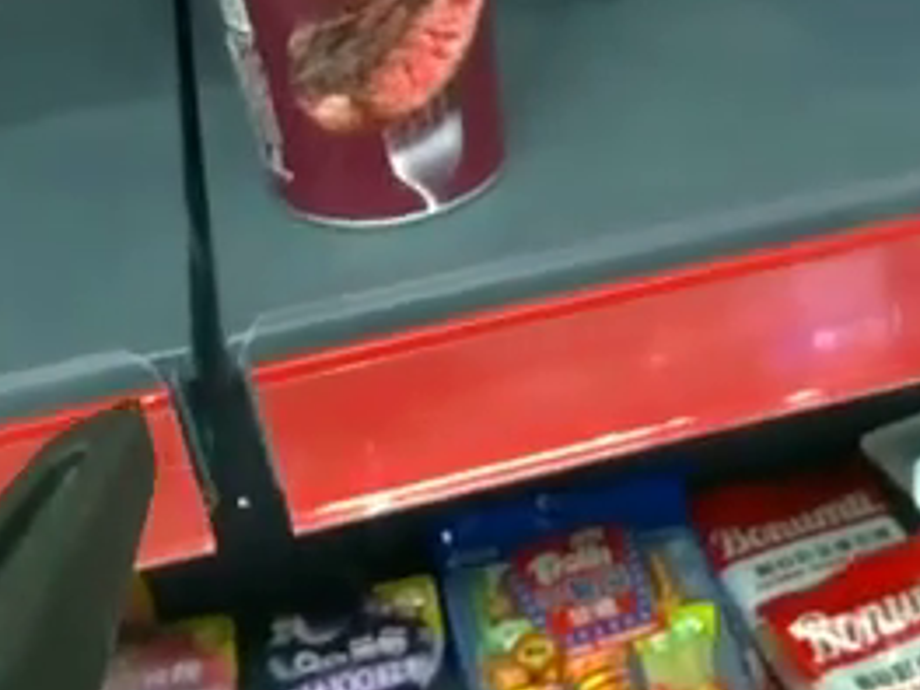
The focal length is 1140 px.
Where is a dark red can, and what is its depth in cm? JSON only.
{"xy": [341, 5], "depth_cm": 25.1}
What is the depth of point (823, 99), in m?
0.312
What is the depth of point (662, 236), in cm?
27.2
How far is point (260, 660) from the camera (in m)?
0.699
